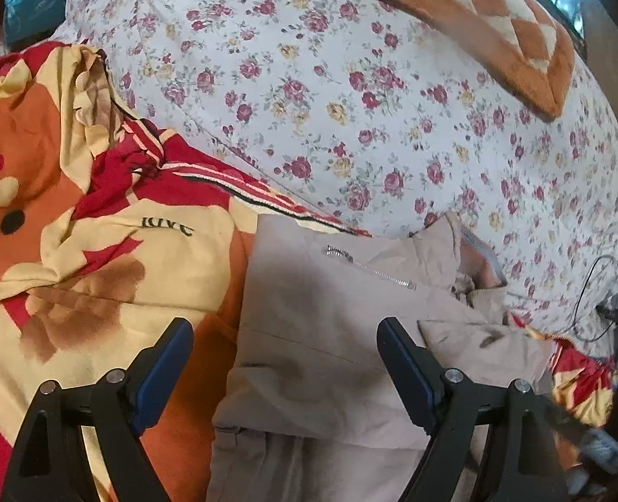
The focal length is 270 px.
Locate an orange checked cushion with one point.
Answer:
(471, 20)

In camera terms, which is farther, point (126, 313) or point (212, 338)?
point (212, 338)

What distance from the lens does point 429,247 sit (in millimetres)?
282

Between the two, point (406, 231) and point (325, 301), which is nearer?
point (325, 301)

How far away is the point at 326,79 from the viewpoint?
0.885ft

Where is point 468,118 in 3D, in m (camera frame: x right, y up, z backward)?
(0.220, 0.176, -0.283)

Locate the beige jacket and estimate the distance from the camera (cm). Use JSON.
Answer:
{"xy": [333, 311], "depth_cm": 19.6}

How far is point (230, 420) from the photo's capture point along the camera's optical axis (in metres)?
0.12

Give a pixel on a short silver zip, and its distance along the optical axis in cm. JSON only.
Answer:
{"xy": [368, 268], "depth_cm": 25.3}

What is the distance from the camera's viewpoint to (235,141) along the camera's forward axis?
28.6 cm

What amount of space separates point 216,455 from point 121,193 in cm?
25.5

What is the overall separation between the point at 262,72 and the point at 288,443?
0.35 meters

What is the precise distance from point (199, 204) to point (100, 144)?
0.514 ft

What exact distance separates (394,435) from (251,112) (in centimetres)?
33.6

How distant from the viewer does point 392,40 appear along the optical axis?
0.25 meters

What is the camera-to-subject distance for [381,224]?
1.042 feet

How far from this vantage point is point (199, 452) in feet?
0.37

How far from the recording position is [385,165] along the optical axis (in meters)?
0.29

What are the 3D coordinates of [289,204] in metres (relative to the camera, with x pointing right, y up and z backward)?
(-0.023, 0.055, -0.310)

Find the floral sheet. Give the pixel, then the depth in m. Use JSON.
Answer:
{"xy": [341, 95], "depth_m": 0.273}

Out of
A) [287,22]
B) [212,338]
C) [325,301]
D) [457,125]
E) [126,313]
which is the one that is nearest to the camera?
[126,313]
